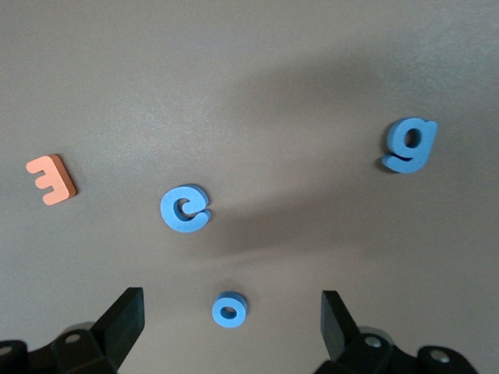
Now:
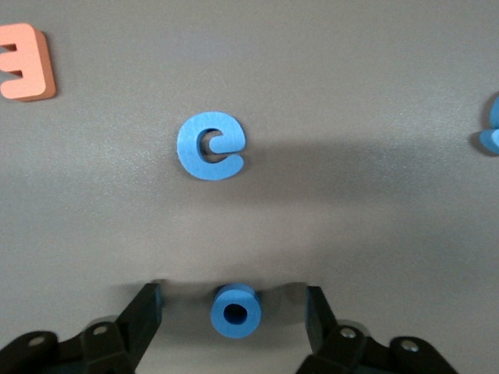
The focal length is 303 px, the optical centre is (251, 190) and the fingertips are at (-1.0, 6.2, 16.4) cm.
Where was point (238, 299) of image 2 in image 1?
[228, 303]
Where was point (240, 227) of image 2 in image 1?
[218, 259]
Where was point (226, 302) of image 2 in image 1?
[221, 306]
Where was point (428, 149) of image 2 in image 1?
[346, 176]
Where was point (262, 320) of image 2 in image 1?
[247, 314]
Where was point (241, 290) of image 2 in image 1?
[230, 297]
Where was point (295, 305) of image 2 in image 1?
[270, 300]
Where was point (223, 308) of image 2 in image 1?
[219, 309]
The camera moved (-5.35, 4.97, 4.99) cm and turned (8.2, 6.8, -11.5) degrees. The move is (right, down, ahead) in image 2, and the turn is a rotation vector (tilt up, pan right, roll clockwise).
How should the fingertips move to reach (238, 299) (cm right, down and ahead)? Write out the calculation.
Match in image 1: (228, 303)
Lens distortion: small
With the camera's turn undone = (228, 303) rotated by (-8.2, -6.8, 11.5) degrees = (160, 347)
Shift in x = 160 − 238 = -78 px
Pixels from centre = 160 − 251 = -91 px
Depth = (focal length × move right − pixels from centre × move ahead) / shift = (303 × (-5.35) − (-91) × 4.99) / (-78) = (-1621.05 − (-454.09)) / (-78) = -1166.96 / (-78) = 15.0 cm
Right of the camera = (x − centre x) × depth / focal length = (238 − 251) × 15.0 / 303 = -0.6 cm
Down from the camera = (y − centre y) × depth / focal length = (299 − 190) × 15.0 / 303 = 5.4 cm
From the fingertips = (right, down, depth) − fingertips = (-0.6, 5.4, 15.0) − (-1.0, 6.2, 16.4) = (0.4, -0.8, -1.4) cm
Would the fingertips close on that exact spot? yes
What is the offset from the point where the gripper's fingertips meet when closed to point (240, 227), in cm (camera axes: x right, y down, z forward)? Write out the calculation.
Match in image 1: (218, 259)
Lens distortion: small
With the camera's turn undone = (218, 259) rotated by (-8.2, -6.8, 11.5) degrees = (160, 296)
Shift in x = 160 − 240 = -80 px
Pixels from centre = 160 − 251 = -91 px
Depth = (focal length × move right − pixels from centre × move ahead) / shift = (303 × (-5.35) − (-91) × 4.99) / (-80) = (-1621.05 − (-454.09)) / (-80) = -1166.96 / (-80) = 14.6 cm
Right of the camera = (x − centre x) × depth / focal length = (240 − 251) × 14.6 / 303 = -0.5 cm
Down from the camera = (y − centre y) × depth / focal length = (227 − 190) × 14.6 / 303 = 1.8 cm
From the fingertips = (right, down, depth) − fingertips = (-0.5, 1.8, 14.6) − (-1.0, 6.2, 16.4) = (0.5, -4.4, -1.8) cm
Would the fingertips close on that exact spot? no
